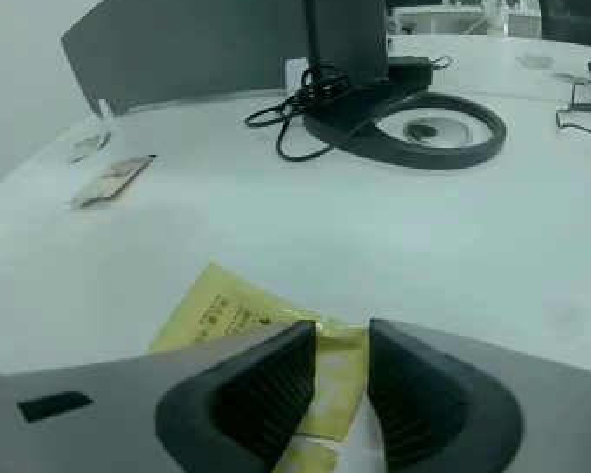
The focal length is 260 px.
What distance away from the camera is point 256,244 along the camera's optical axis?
0.17m

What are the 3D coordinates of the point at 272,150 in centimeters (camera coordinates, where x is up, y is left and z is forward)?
(8.5, 2.5, 25.4)

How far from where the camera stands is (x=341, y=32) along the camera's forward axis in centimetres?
25.4

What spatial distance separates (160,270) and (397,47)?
2.162ft

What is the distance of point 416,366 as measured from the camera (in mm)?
76

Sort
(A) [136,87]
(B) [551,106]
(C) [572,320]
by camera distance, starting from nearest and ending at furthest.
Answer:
(C) [572,320], (B) [551,106], (A) [136,87]

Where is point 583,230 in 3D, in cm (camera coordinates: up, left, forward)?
(-0.5, -17.5, 10.5)

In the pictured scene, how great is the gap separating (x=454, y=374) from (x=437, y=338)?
1.15 inches

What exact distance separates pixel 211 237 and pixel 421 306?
0.14m

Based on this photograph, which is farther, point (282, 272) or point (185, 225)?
point (185, 225)

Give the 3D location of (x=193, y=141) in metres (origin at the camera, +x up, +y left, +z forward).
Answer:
(0.118, 0.135, 0.322)

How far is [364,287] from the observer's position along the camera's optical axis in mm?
133

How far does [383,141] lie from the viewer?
7.60 inches

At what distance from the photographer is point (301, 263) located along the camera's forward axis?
154 millimetres

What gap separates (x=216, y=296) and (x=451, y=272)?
12.5 cm

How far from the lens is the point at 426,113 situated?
238mm

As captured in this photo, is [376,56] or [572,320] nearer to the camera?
[572,320]

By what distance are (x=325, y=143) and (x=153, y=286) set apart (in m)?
0.19

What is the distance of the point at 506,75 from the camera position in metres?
0.28

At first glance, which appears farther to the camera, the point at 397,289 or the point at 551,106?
the point at 551,106

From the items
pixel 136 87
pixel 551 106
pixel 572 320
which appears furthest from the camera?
pixel 136 87

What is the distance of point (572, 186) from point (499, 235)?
0.294 feet

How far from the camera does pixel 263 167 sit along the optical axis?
235mm
